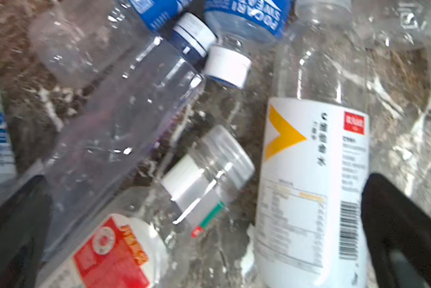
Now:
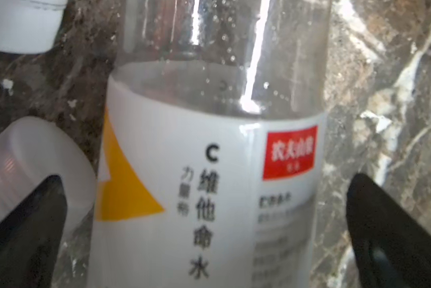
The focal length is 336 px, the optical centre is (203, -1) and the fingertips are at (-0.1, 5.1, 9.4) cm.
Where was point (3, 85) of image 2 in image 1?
[199, 114]
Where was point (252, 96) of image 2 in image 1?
[336, 100]
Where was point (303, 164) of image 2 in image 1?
[359, 130]
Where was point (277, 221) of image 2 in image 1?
[351, 149]
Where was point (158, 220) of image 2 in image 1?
[303, 143]
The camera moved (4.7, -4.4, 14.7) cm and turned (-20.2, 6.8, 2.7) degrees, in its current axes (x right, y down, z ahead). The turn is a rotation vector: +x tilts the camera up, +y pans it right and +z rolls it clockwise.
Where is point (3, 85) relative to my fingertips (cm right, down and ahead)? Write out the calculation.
Same point in image 1: (199, 114)
Lens distortion: small
With the camera's turn undone = (199, 114) rotated by (20.2, -6.8, -2.7) degrees = (162, -7)
Parallax in x = 162 - 3 = 159 px
Pixels from centre = 162 - 203 = -41 px
Depth = (focal length · move right - pixels from centre · move ahead) / parallax = (336 · 4.7 - (-41) · 14.7) / 159 = (1579.2 - (-602.7)) / 159 = 2181.9 / 159 = 13.7 cm
Right of the camera ≈ -8.2 cm
Down from the camera ≈ 3.3 cm
From the fingertips = (right, down, depth) - fingertips = (-8.2, 3.3, 13.7) - (-0.1, 5.1, 9.4) = (-8.1, -1.8, 4.3) cm
Would closing now pinch that exact spot? no
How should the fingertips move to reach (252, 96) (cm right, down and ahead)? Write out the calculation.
Same point in image 1: (336, 100)
Lens distortion: small
With the camera's turn undone = (336, 100) rotated by (20.2, -6.8, -2.7) degrees = (289, -28)
Parallax in y = -28 - 96 = -124 px
Pixels from centre = -28 - (-1) = -27 px
Depth = (focal length · move down - pixels from centre · move ahead) / parallax = (336 · (-4.4) - (-27) · 14.7) / (-124) = (-1478.4 - (-396.9)) / (-124) = -1081.5 / (-124) = 8.7 cm
Right of the camera ≈ 1.3 cm
Down from the camera ≈ 2.3 cm
From the fingertips = (right, down, depth) - fingertips = (1.3, 2.3, 8.7) - (-0.1, 5.1, 9.4) = (1.4, -2.8, -0.7) cm
Would closing now pinch that exact spot? no
